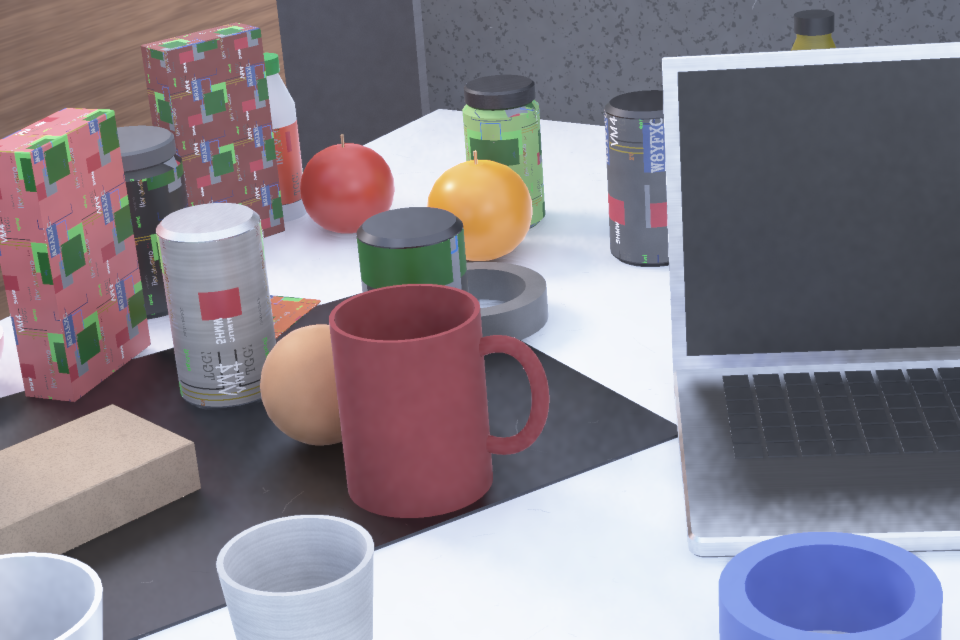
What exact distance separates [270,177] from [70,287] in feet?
1.040

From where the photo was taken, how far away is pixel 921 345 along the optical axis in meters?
1.069

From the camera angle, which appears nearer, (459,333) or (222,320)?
(459,333)

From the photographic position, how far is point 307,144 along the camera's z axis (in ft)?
11.702

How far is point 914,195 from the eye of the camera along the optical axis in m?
1.052

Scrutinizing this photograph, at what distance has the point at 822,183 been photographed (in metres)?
1.056

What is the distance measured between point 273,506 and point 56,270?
0.789 feet

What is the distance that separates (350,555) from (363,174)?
2.126 ft

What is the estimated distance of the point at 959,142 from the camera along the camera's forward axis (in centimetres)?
104.4

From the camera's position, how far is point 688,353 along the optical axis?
1082mm

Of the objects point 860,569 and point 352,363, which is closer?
point 860,569

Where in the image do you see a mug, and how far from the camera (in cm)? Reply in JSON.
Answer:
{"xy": [421, 399], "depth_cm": 92.3}

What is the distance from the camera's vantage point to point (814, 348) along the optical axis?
1.075m

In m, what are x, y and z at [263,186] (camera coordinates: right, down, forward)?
(-0.178, -0.110, 1.396)

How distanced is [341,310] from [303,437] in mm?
97

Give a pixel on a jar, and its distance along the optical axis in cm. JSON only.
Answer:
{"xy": [506, 130], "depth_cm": 134.0}

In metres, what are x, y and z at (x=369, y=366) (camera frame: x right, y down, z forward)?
(-0.060, 0.025, 0.920)

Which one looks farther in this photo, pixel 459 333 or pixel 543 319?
pixel 543 319

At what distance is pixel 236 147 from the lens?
136.9 centimetres
